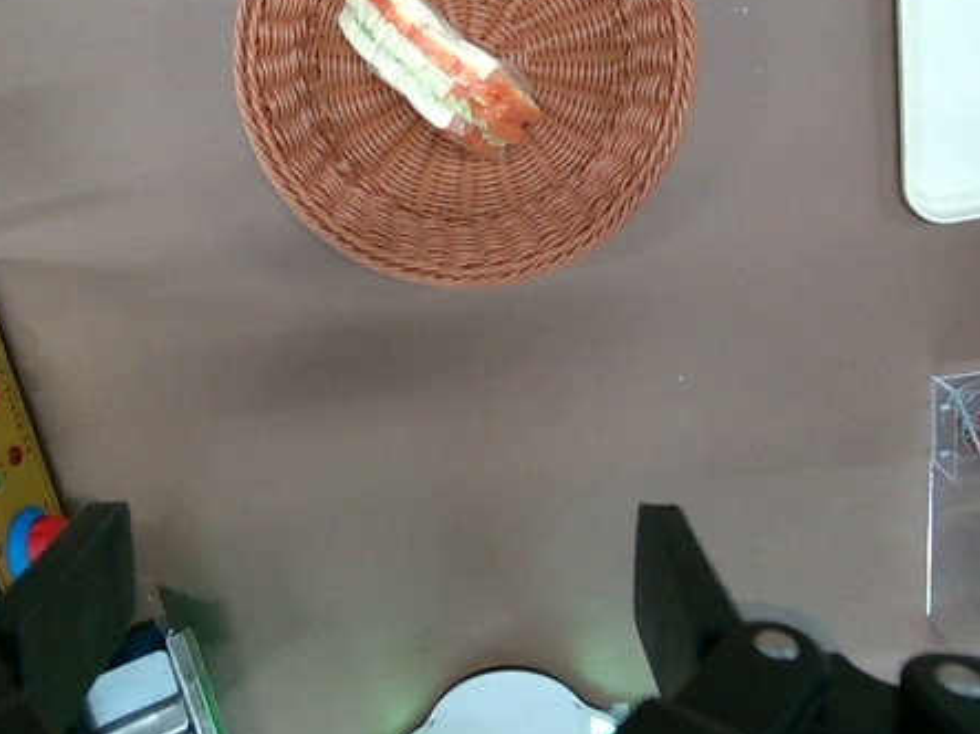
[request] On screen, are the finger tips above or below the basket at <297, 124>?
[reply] The finger tips appear below the basket at <297, 124> in the picture.
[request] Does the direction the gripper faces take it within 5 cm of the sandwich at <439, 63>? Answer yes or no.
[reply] no
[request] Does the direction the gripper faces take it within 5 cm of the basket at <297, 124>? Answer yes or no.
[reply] no
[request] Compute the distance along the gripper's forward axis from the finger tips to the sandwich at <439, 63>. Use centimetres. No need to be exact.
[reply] For the fingertips to be even with the sandwich at <439, 63>, the arm must advance 35 cm.
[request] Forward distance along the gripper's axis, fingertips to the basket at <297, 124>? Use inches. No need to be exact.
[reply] The forward offset of the basket at <297, 124> from the gripper's fingertips along the gripper's axis is 17 in.
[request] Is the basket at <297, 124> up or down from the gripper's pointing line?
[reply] To aim directly at the basket at <297, 124>, the end effector must shift, in its own frame, up.
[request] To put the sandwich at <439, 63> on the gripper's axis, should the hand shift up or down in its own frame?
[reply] In the end effector's frame, the vertical direction toward the sandwich at <439, 63> is up.
